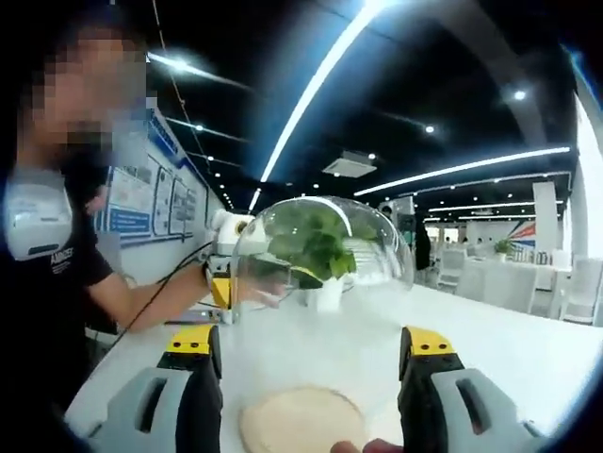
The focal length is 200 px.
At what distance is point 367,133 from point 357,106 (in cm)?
71.4

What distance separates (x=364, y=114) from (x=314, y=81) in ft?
3.869

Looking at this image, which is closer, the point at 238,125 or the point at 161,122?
the point at 161,122

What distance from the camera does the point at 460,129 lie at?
84.80 inches

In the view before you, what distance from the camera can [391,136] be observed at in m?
2.980

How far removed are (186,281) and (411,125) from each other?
11.212 ft

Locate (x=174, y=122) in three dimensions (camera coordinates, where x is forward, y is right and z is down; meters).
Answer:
(2.461, -2.346, -1.917)

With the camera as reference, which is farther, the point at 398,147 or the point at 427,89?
the point at 398,147

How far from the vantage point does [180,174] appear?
3435 mm

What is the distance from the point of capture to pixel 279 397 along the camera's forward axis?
0.672ft

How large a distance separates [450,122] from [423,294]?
9.443 ft

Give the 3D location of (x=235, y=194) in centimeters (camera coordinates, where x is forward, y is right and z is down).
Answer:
(606.0, -242.3, -122.1)

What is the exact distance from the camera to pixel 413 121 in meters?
2.435

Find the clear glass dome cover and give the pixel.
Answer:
(320,250)

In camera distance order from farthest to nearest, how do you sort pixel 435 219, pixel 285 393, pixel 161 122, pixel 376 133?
pixel 435 219, pixel 376 133, pixel 161 122, pixel 285 393

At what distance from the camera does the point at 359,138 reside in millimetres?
3266

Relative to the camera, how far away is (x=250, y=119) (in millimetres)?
2891

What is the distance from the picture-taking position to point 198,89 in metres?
2.001
